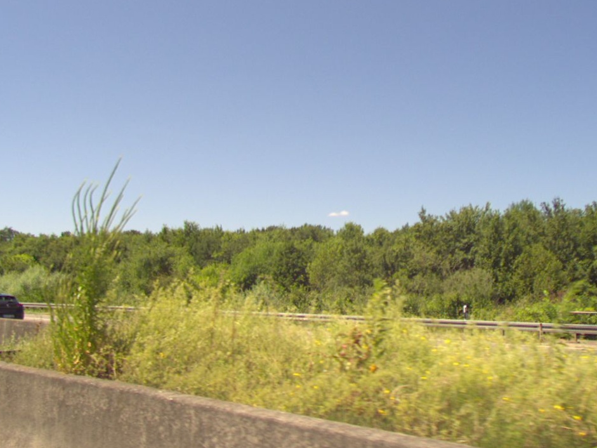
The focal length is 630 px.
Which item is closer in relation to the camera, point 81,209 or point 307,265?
point 81,209

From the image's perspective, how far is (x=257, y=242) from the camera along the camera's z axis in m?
78.1

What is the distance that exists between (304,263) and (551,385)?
5874 centimetres

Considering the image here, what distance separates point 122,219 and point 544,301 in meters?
23.3

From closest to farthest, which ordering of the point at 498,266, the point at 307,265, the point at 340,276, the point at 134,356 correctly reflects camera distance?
the point at 134,356 < the point at 498,266 < the point at 340,276 < the point at 307,265

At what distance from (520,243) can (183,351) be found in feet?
130

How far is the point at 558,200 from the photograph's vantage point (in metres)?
51.2

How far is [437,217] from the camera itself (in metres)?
47.4

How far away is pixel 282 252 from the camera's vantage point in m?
62.4

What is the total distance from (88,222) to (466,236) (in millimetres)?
44493

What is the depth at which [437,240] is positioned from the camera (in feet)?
153

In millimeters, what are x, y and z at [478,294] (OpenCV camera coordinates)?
(8171, 3141, 28569)

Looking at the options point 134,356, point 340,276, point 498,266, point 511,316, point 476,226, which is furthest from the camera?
point 340,276

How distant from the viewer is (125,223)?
4615 millimetres

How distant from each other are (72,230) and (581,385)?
3464mm

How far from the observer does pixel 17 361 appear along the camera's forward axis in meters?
11.1

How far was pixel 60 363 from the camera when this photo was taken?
10618mm

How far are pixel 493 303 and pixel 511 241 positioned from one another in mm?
17704

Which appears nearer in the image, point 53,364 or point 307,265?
point 53,364

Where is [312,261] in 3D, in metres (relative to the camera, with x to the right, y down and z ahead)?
(1.36, 3.71, 62.33)

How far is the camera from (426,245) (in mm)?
47331

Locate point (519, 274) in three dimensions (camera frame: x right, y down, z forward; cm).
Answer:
(1525, 342, 4361)
